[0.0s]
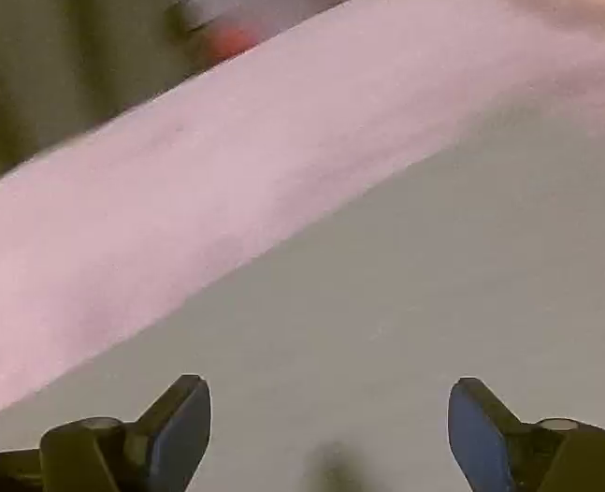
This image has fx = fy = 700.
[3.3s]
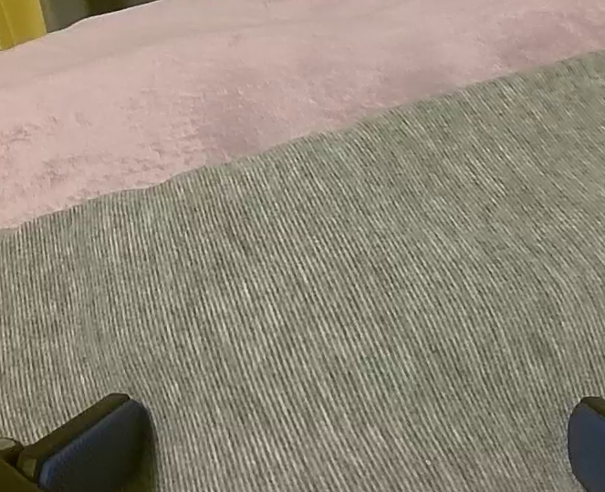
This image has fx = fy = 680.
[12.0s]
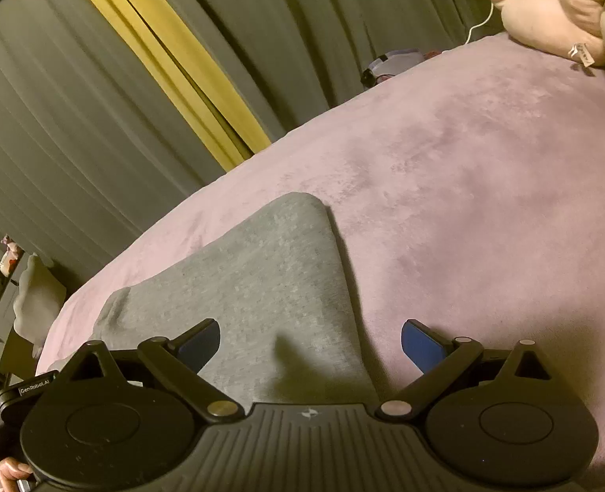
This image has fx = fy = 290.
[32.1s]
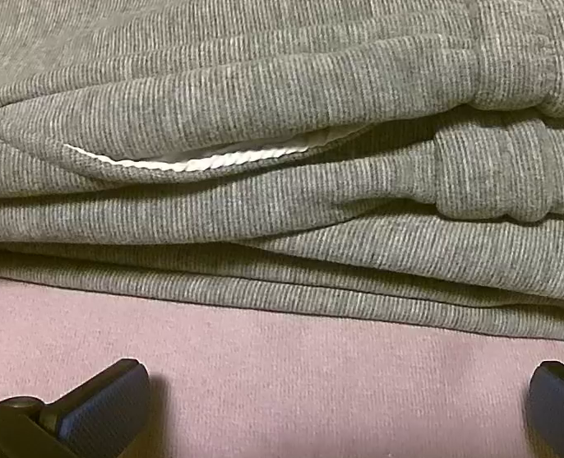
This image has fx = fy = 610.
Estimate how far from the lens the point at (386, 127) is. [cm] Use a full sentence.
The camera sees the point at (386, 127) at a depth of 17.4 centimeters.
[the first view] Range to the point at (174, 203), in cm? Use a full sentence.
The point at (174, 203) has a depth from the camera of 38.6 centimeters.
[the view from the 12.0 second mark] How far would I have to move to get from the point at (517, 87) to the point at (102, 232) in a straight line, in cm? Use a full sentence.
The vector from the point at (517, 87) to the point at (102, 232) has a length of 168.6 centimeters.
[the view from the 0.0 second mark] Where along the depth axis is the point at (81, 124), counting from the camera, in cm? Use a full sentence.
Measured from the camera, the point at (81, 124) is 118.8 centimeters away.
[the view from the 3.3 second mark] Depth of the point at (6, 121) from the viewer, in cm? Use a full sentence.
Along the camera's viewing axis, the point at (6, 121) is 27.1 centimeters out.
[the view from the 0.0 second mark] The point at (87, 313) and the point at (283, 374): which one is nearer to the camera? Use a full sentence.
From the camera's viewpoint, the closer of the point at (87, 313) and the point at (283, 374) is the point at (283, 374).
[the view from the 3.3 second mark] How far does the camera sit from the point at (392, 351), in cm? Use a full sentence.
The distance from the camera to the point at (392, 351) is 14.9 centimeters.
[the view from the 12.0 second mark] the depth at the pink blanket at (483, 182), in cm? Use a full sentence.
In camera coordinates, the pink blanket at (483, 182) has a depth of 20.8 centimeters.
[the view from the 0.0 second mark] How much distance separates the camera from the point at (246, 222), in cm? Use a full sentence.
By my estimate, the point at (246, 222) is 35.4 centimeters from the camera.
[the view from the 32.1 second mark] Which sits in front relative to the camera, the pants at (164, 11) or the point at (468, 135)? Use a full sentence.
Of the pants at (164, 11) and the point at (468, 135), nearest the camera position is the point at (468, 135).
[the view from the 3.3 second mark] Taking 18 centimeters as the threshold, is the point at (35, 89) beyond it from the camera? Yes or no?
Yes
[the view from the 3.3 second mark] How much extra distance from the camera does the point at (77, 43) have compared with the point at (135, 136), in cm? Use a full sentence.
Compared with the point at (135, 136), the point at (77, 43) is farther from the lens by 9.9 centimeters.
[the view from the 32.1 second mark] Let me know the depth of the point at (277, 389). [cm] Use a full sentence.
Relative to the camera, the point at (277, 389) sits at a depth of 17.8 centimeters.
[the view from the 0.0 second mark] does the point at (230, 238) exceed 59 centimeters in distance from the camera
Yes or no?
No
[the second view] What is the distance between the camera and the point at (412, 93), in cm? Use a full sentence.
From the lens, the point at (412, 93) is about 23.2 centimeters away.
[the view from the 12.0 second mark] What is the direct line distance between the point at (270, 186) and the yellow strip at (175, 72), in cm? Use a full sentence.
The distance of the point at (270, 186) from the yellow strip at (175, 72) is about 92.3 centimeters.
